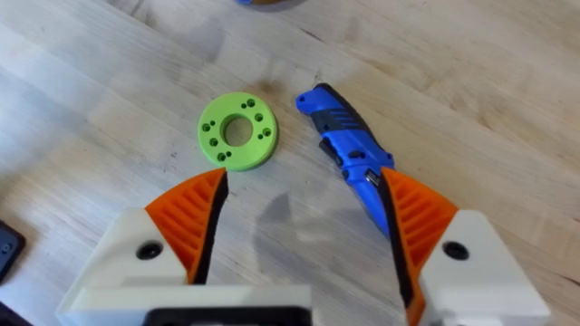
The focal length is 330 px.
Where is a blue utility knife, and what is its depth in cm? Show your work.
Pixel: (349, 148)
Edges: (340, 168), (377, 142)
Size in the image = sqrt((377 - 340)^2 + (168 - 142)^2) = 45 px
Actual size: about 4.6 cm
Distance = focal length * actual size / size in the image = 330 * 4.6 / 45 = 33.7 cm
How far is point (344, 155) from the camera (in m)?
0.335
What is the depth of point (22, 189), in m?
0.390
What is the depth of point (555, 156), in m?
0.364
